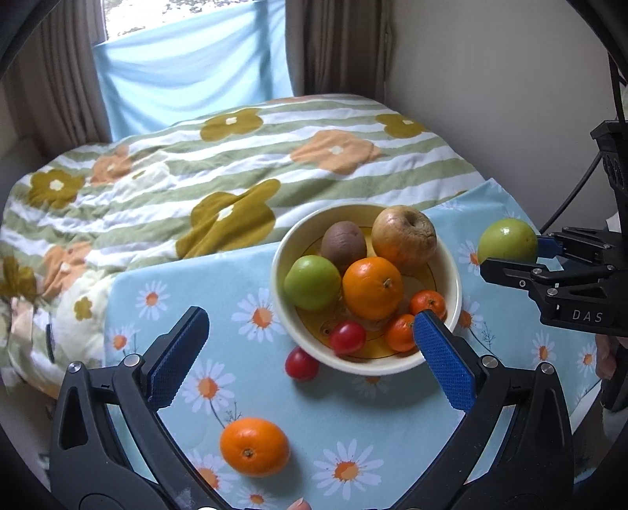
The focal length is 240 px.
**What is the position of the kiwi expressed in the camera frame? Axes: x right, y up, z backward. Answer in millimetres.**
33, -2, -247

